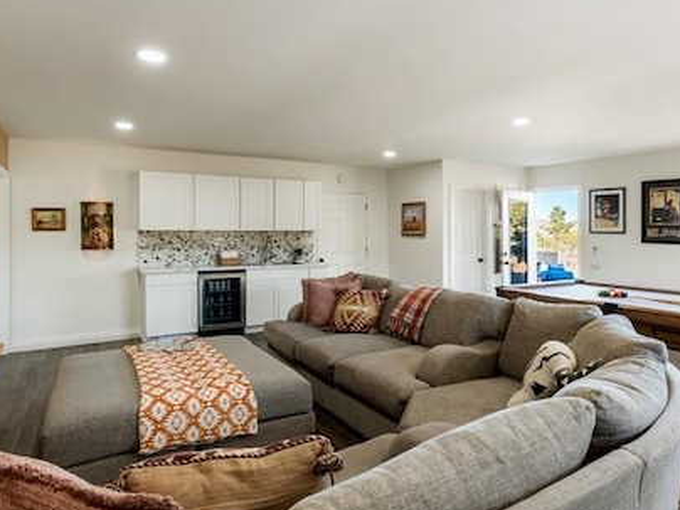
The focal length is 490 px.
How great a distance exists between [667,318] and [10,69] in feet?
15.3

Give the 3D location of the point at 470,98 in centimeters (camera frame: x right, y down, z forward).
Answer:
(102, -121, 373)

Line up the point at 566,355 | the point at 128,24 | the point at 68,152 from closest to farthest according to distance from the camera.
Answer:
the point at 566,355
the point at 128,24
the point at 68,152

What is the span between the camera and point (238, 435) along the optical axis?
2515 millimetres

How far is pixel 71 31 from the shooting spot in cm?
268

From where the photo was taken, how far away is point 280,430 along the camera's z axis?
2684 millimetres

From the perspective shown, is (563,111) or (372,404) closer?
(372,404)

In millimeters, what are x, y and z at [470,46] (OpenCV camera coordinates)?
(738, -1165, 2689)

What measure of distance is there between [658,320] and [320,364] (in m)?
2.42

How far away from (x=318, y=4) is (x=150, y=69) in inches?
57.5

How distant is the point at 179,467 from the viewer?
3.50ft

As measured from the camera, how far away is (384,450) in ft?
6.07

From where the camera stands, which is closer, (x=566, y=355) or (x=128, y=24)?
(x=566, y=355)

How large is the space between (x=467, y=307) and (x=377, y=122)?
217cm

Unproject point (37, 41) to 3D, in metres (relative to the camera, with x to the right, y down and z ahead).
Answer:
(-1.61, -1.15, 2.84)

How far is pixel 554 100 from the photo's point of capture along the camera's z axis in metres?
3.70

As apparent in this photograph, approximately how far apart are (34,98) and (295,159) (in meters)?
3.48

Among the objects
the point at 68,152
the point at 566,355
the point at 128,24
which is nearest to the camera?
the point at 566,355

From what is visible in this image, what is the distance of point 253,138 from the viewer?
5533 mm

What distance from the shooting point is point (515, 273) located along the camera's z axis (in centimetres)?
714

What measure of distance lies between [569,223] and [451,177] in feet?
6.46

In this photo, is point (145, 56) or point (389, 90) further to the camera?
point (389, 90)

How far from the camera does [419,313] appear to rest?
3.51 meters
